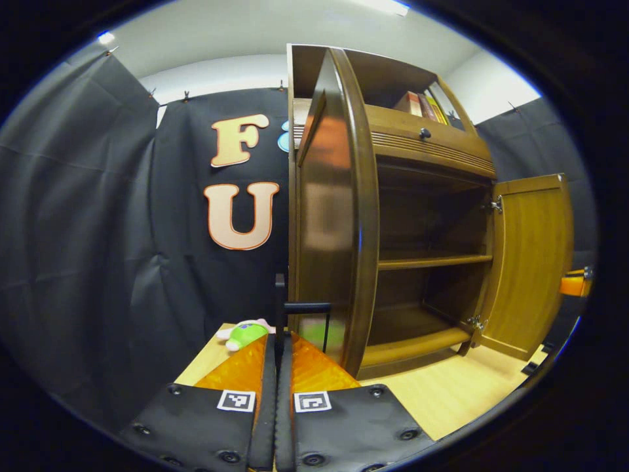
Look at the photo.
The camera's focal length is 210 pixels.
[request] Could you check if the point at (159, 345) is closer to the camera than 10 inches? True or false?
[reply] false
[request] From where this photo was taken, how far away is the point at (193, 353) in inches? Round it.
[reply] 31 inches
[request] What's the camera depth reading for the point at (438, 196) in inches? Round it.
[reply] 29 inches
